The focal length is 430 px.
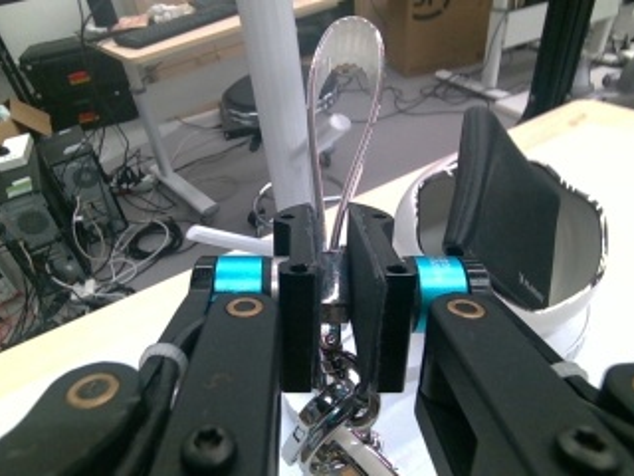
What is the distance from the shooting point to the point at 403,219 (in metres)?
0.291

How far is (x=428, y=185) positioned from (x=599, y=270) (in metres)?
0.113

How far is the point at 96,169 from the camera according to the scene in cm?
143.4

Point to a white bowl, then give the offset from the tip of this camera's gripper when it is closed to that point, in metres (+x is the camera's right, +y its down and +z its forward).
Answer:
(581, 288), offset (0.157, 0.023, 0.155)

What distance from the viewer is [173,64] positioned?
158.1 centimetres

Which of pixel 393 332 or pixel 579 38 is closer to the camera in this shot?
pixel 393 332

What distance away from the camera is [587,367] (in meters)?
0.300

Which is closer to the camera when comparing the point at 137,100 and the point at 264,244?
the point at 264,244

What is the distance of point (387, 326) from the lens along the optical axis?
3.29 inches

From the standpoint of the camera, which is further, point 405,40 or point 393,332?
point 405,40

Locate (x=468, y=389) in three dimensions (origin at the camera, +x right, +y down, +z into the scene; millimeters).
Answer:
(21, 21, 61)

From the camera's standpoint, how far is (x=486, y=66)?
2140 millimetres

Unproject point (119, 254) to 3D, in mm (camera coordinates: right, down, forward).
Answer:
(-698, 60, 1480)

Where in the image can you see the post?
[278, 98]

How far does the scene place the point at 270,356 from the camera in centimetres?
6.2

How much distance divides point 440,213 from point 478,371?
0.238 metres

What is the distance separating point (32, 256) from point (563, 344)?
141.5 centimetres

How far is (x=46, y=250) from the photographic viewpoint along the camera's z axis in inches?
50.26

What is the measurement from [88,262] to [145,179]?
549mm
